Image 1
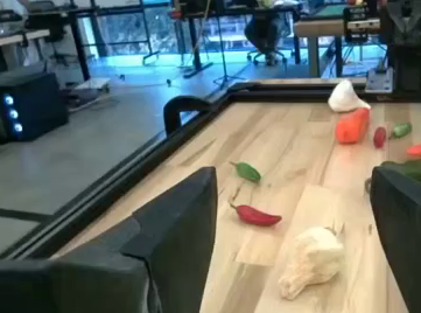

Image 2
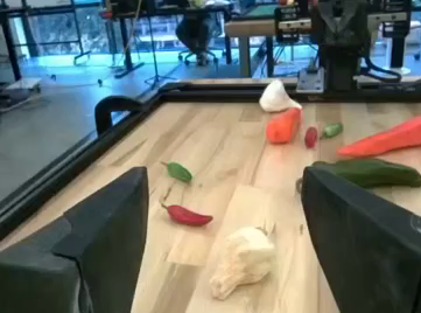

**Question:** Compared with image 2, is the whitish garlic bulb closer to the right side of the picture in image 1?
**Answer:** yes

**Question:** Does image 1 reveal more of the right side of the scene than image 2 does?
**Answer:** no

